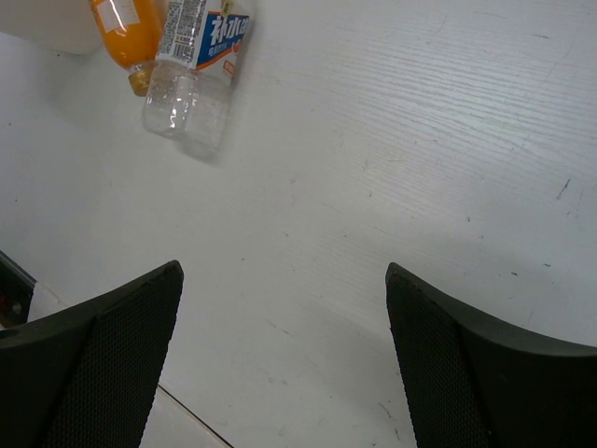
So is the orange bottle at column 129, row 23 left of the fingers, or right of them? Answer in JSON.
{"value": "left"}
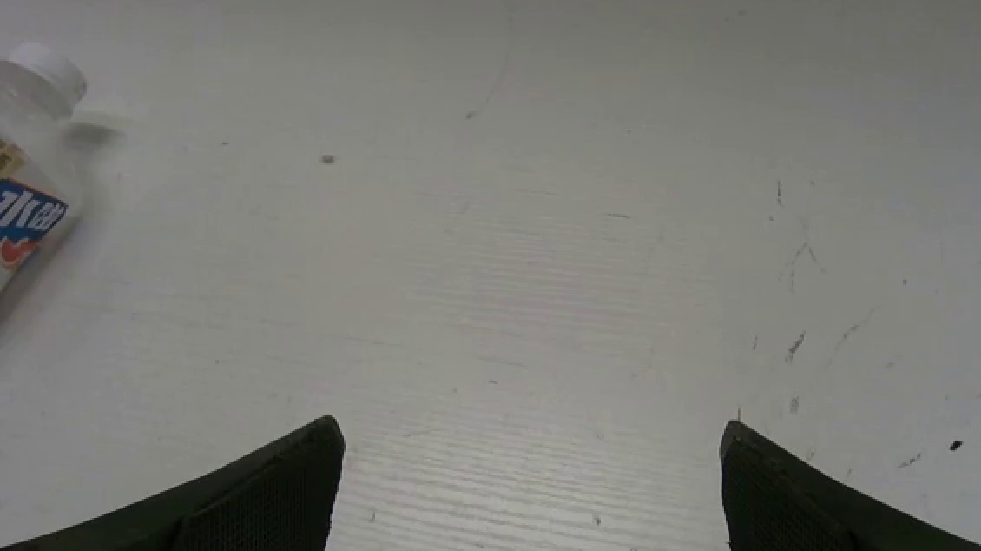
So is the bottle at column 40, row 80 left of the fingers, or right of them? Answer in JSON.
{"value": "left"}
